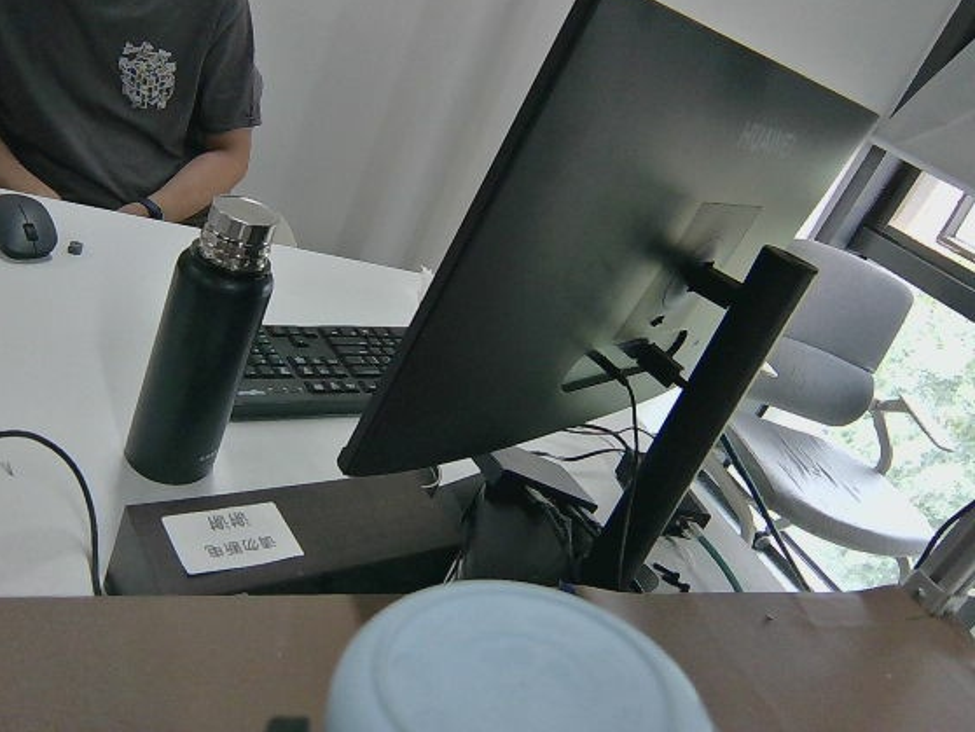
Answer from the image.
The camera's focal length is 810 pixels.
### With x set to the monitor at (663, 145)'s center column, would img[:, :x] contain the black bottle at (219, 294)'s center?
Yes

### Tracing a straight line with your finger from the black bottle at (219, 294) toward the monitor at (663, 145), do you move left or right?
Right

